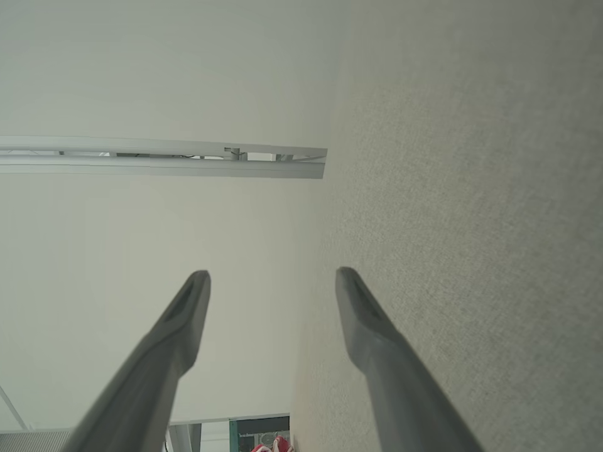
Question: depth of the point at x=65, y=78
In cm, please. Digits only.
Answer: 53.1

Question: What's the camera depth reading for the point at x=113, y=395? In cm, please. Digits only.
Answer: 5.8

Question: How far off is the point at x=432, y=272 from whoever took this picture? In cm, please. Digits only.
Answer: 18.4

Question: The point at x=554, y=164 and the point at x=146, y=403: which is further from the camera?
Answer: point at x=554, y=164

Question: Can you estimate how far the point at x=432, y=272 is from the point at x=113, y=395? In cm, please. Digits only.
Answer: 16.8

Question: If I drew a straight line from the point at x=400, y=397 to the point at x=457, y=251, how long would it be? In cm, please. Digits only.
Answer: 11.8

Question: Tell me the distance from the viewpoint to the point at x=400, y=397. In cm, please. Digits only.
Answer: 6.5

